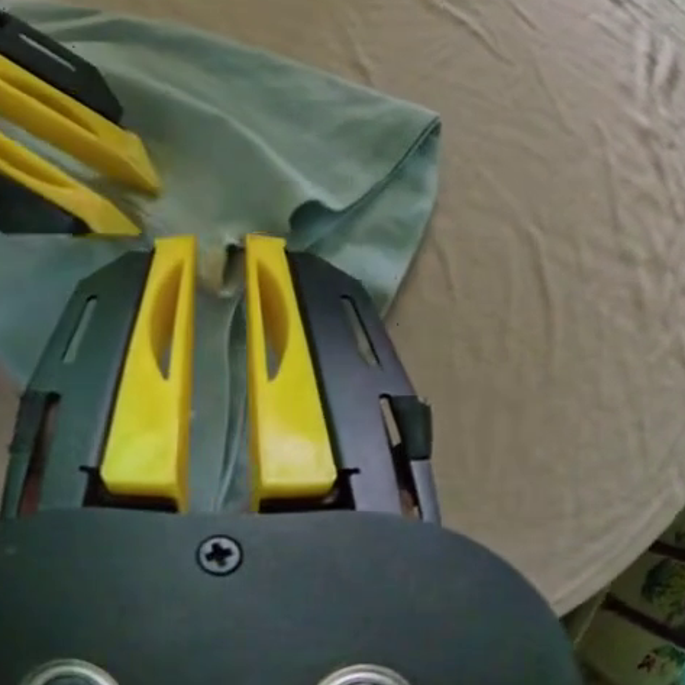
Q: Checking: how far is the point at (103, 135) from my camera right now, in cm? Roughly is fine.
A: 14
Q: Which sits in front relative to the camera, the point at (338, 522) or the point at (425, 378)?
A: point at (338, 522)
Q: Please report the distance between the lens and the point at (419, 310). [cm] Roughly is fine.
A: 21
Q: what is distance of the point at (539, 452) to the camera
[cm] Roughly is fine.
A: 21
Q: distance from camera to the point at (204, 199), in cm? Roughly is fine.
A: 19
Q: Give the depth of the point at (223, 78) relative to the camera. [cm] Roughly is fine.
A: 20
